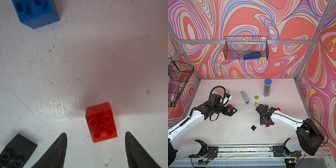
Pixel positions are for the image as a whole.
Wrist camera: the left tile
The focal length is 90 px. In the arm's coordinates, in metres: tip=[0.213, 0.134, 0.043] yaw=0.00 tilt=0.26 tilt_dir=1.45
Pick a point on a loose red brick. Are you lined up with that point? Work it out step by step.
Loose red brick: at (100, 122)
Going straight down, the gripper lands at: (97, 127)
Error right in the picture ≈ 0.004 m
Error up in the picture ≈ 0.006 m
Picture right, in the arm's axes = (cos(yaw), sin(yaw)) = (cos(0.00), sin(0.00)) = (1.000, 0.000)
Picture up, in the arm's axes = (-sin(yaw), cos(yaw)) = (0.000, 1.000)
Move = error right × picture right + error up × picture up = 0.004 × (1.000, 0.000) + 0.006 × (0.000, 1.000) = (0.004, 0.006) m
New position = tip + move = (0.213, 0.134) + (0.004, 0.006) = (0.217, 0.140) m
Distance to move = √(0.004² + 0.006²) = 0.007 m
Lined up (within 0.02 m)? 0.007 < 0.02, so yes
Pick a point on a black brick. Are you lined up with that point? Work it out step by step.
Black brick: at (16, 151)
Going straight down, the gripper lands at: (97, 127)
Error right in the picture ≈ -0.101 m
Error up in the picture ≈ -0.033 m
Picture right, in the arm's axes = (cos(yaw), sin(yaw)) = (cos(0.00), sin(0.00)) = (1.000, 0.000)
Picture up, in the arm's axes = (-sin(yaw), cos(yaw)) = (0.000, 1.000)
Move = error right × picture right + error up × picture up = -0.101 × (1.000, 0.000) + (-0.033) × (0.000, 1.000) = (-0.101, -0.033) m
New position = tip + move = (0.213, 0.134) + (-0.101, -0.033) = (0.112, 0.101) m
Distance to move = √((-0.101)² + (-0.033)²) = 0.106 m
Lined up (within 0.02 m)? 0.106 ≥ 0.02, so no
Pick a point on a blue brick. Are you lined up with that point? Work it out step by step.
Blue brick: at (36, 13)
Going straight down, the gripper lands at: (97, 127)
Error right in the picture ≈ -0.057 m
Error up in the picture ≈ 0.111 m
Picture right, in the arm's axes = (cos(yaw), sin(yaw)) = (cos(0.00), sin(0.00)) = (1.000, 0.000)
Picture up, in the arm's axes = (-sin(yaw), cos(yaw)) = (0.000, 1.000)
Move = error right × picture right + error up × picture up = -0.057 × (1.000, 0.000) + 0.111 × (0.000, 1.000) = (-0.057, 0.111) m
New position = tip + move = (0.213, 0.134) + (-0.057, 0.111) = (0.156, 0.245) m
Distance to move = √((-0.057)² + 0.111²) = 0.125 m
Lined up (within 0.02 m)? 0.125 ≥ 0.02, so no
